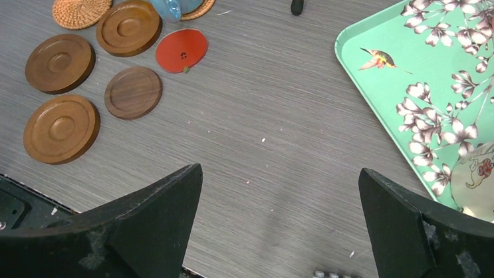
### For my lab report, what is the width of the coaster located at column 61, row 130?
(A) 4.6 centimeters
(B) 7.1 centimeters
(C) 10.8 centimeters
(C)

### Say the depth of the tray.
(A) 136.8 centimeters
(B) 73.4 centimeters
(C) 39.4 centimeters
(C)

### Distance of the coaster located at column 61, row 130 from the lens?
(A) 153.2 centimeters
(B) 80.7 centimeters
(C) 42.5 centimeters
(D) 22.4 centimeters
(C)

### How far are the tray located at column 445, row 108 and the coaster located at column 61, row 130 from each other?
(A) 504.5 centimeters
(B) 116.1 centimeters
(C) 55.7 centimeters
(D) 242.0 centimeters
(C)

